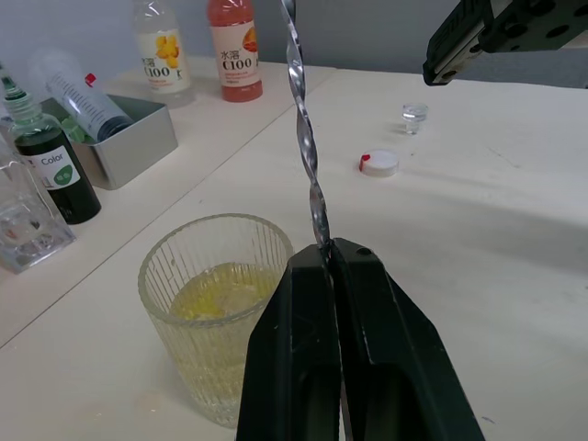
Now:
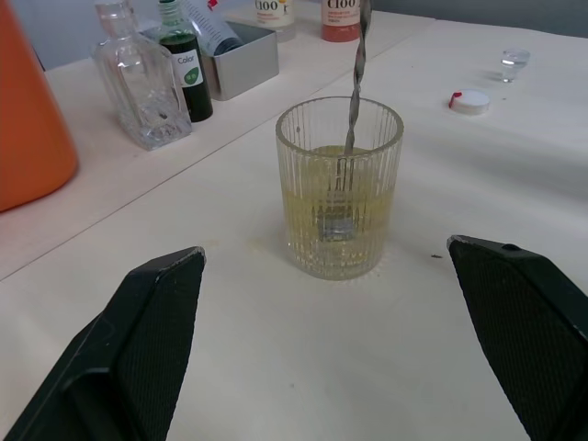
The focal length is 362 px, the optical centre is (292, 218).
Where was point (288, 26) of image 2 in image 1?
[185, 90]
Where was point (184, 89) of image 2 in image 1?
[55, 192]
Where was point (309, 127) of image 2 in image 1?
[189, 260]
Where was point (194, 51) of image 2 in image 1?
[62, 148]
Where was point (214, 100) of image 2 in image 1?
[102, 191]
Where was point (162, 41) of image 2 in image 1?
[18, 142]
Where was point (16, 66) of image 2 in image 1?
out of view
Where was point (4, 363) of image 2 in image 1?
out of view
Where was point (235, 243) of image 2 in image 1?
[126, 400]
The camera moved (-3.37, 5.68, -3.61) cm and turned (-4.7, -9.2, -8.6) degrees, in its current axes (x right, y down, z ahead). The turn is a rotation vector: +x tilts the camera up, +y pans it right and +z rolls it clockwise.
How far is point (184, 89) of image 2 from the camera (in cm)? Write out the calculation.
Match in image 1: (55, 192)
Lens distortion: small
With the camera's turn undone = (55, 192) rotated by (4.7, 9.2, 8.6) degrees = (136, 137)
Shift in x = 136 − 184 = -48 px
Pixels from centre = 136 − 292 = -156 px
Depth = (focal length × move right − pixels from centre × move ahead) / shift = (362 × (-3.37) − (-156) × (-3.61)) / (-48) = (-1219.94 − 563.16) / (-48) = -1783.1 / (-48) = 37.1 cm
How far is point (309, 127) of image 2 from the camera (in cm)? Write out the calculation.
Match in image 1: (189, 260)
Lens distortion: small
With the camera's turn undone = (189, 260) rotated by (4.7, 9.2, 8.6) degrees = (247, 218)
Shift in y = 218 − 127 = 91 px
Pixels from centre = 218 − 218 = 0 px
Depth = (focal length × move down − pixels from centre × move ahead) / shift = (362 × 5.68 − 0 × (-3.61)) / 91 = (2056.16 − 0) / 91 = 2056.16 / 91 = 22.6 cm
